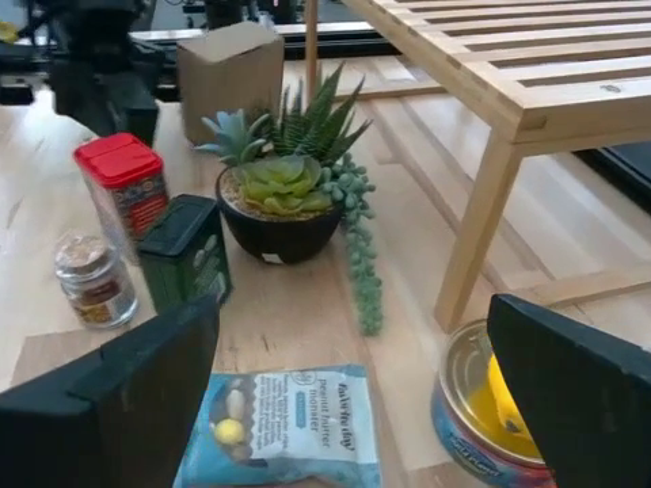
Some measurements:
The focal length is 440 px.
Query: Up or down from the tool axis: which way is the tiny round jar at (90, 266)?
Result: Go down.
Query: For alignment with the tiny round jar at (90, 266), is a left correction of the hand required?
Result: yes
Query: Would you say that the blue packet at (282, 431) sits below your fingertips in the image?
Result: Yes.
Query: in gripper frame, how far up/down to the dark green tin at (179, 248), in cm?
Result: Move the gripper 3.5 cm down.
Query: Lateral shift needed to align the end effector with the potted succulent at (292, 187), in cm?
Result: From here, 2.7 cm left.
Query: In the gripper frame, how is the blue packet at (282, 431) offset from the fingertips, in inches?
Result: It's 1.1 in left, 4.7 in down and 3.5 in forward.
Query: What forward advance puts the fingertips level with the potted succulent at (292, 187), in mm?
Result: Something like 208 mm.
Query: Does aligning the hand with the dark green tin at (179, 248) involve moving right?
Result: no
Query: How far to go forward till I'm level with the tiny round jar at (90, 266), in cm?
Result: Around 15.7 cm forward.
